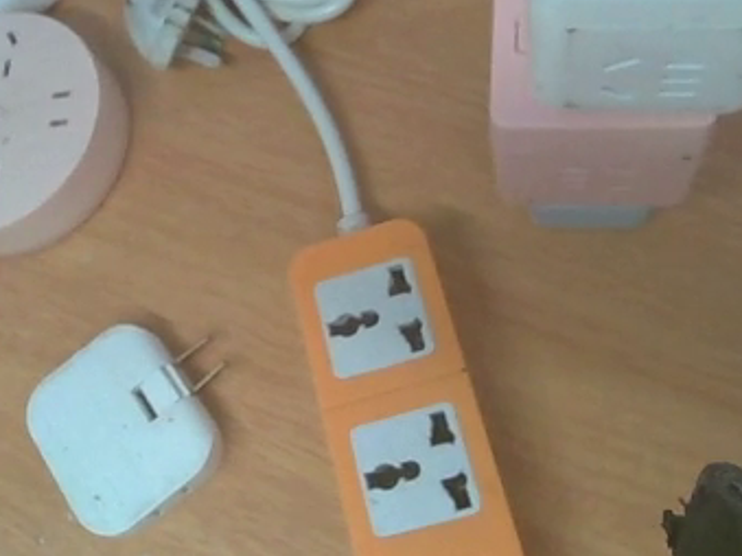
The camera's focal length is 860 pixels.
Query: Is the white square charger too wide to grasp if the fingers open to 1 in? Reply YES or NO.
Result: YES.
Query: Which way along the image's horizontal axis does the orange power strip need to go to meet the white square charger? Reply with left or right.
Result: Left.
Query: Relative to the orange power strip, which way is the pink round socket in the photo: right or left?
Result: Left.
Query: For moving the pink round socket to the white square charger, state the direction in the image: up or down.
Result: Down.
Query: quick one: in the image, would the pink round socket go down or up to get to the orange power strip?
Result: Down.
